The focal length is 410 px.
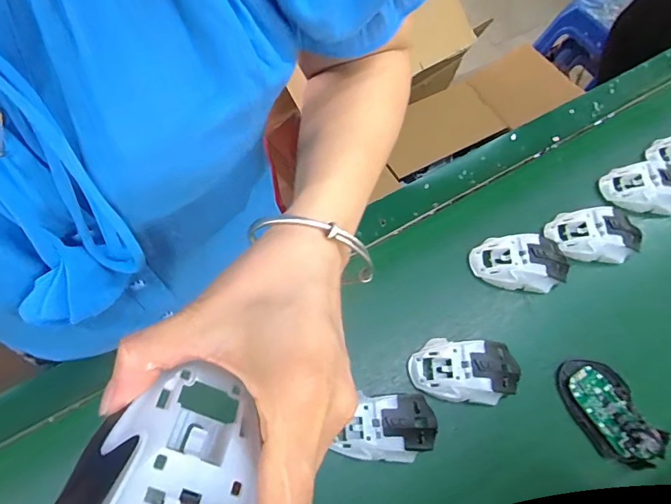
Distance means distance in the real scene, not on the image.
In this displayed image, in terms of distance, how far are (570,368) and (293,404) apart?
0.454m

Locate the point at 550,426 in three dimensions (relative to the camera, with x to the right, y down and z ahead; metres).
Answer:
(0.235, 0.193, 0.482)

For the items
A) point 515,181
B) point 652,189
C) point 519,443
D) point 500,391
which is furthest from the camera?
point 515,181

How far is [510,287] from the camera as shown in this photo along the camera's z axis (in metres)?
0.526

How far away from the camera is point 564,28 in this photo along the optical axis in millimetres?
1214

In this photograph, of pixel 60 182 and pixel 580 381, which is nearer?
pixel 60 182

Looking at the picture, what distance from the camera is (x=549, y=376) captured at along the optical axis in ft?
1.594

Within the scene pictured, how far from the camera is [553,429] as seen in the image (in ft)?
1.574

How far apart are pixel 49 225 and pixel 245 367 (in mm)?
111

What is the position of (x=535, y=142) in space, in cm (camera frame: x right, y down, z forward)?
(29.2, -16.2, 63.9)

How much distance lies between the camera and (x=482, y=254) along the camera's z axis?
536 millimetres

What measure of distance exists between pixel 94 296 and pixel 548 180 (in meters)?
0.641

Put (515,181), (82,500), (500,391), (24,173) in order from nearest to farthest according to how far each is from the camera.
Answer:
1. (82,500)
2. (24,173)
3. (500,391)
4. (515,181)

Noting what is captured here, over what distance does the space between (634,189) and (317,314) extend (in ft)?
1.930

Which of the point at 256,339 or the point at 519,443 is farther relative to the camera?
the point at 519,443

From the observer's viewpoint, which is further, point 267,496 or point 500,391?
point 500,391

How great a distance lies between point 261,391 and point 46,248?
12.1cm

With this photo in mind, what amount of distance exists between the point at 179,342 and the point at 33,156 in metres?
0.096

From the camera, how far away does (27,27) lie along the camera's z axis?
0.127 meters

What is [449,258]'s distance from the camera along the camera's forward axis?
0.596 meters

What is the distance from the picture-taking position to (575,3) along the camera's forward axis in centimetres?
124.0

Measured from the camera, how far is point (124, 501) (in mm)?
124

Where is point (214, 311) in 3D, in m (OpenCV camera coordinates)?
(-0.048, 0.024, 0.157)
